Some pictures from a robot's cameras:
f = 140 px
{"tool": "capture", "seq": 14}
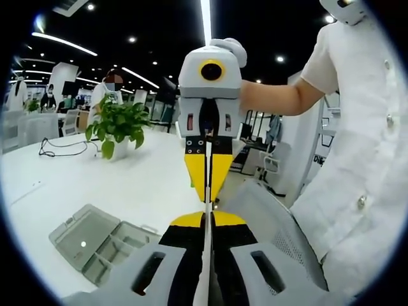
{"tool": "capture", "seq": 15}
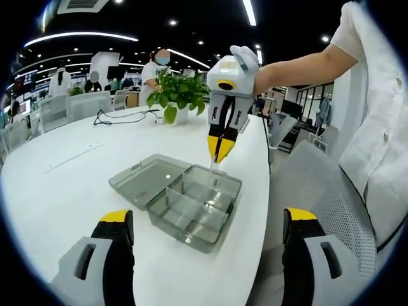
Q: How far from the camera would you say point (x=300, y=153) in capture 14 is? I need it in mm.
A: 1791
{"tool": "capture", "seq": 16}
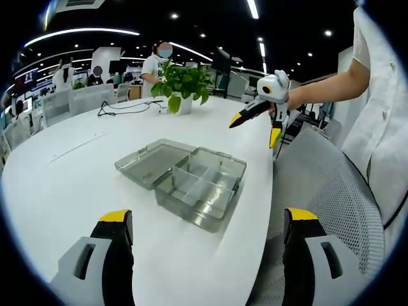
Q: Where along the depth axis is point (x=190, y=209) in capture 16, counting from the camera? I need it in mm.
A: 164
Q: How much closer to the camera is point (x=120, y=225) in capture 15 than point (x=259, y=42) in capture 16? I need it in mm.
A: 2908
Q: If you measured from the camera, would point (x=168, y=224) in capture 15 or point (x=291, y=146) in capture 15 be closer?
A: point (x=168, y=224) in capture 15
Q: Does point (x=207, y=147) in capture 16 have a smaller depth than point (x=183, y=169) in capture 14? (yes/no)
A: yes
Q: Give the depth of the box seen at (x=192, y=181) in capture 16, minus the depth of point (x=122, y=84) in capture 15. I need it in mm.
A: -2642
